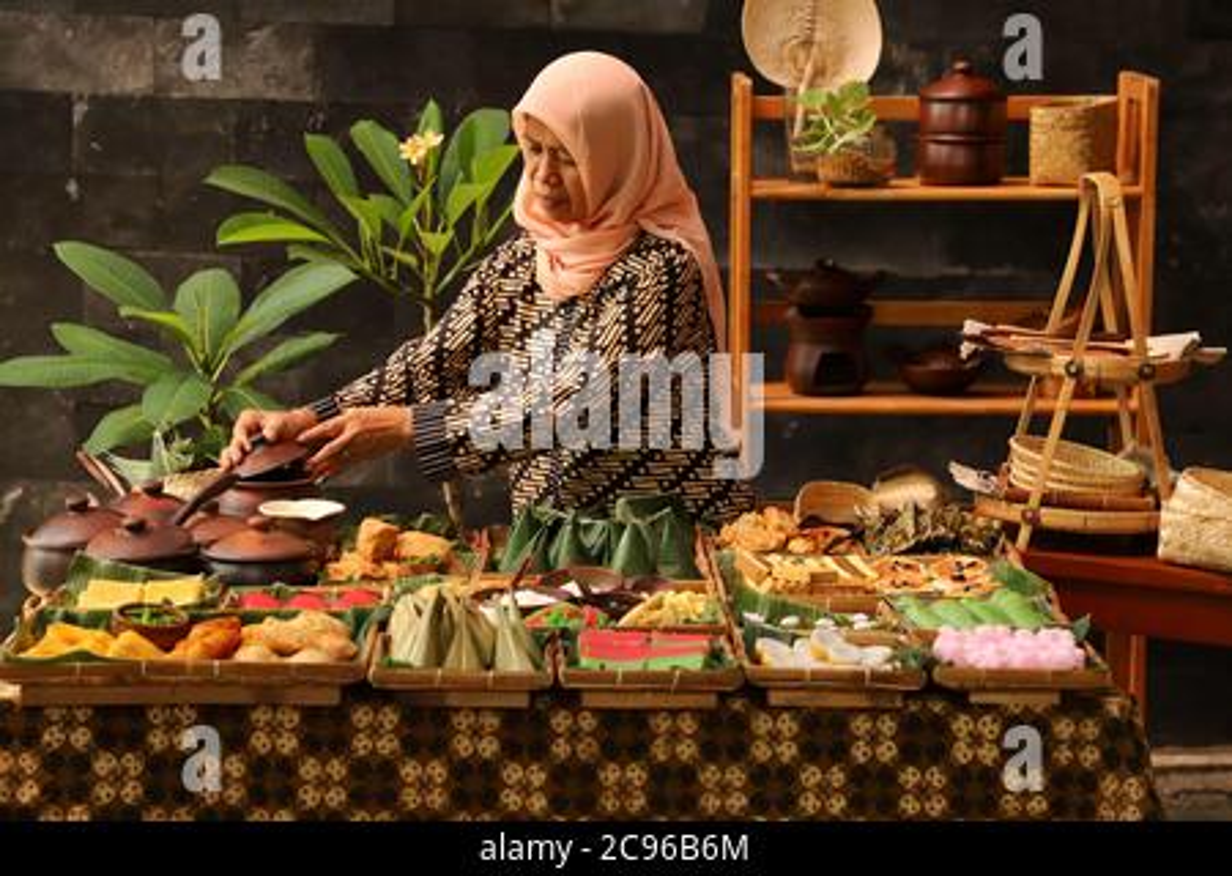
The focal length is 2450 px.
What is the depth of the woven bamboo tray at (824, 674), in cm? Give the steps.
Edge pixels: (744, 668), (926, 673)
Real span ≈ 26.3 cm
Apparent span = √((926 − 744)² + (673 − 668)²) = 182 px
Depth = focal length × real span ÷ apparent span = 2450 × 26.3 ÷ 182 = 354.0 cm
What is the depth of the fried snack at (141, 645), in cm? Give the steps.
Edge pixels: (110, 653), (167, 655)
Real span ≈ 8.2 cm
Apparent span = √((167 − 110)² + (655 − 653)²) = 57 px
Depth = focal length × real span ÷ apparent span = 2450 × 8.2 ÷ 57 = 352.5 cm
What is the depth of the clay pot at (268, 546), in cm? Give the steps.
Edge pixels: (201, 552), (320, 552)
Real span ≈ 19.8 cm
Apparent span = 320 − 201 = 119 px
Depth = focal length × real span ÷ apparent span = 2450 × 19.8 ÷ 119 = 407.6 cm
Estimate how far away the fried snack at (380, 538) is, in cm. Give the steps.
Edge pixels: (384, 519), (370, 562)
Real span ≈ 7.8 cm
Apparent span = √((384 − 370)² + (562 − 519)²) = 45 px
Depth = focal length × real span ÷ apparent span = 2450 × 7.8 ÷ 45 = 424.7 cm
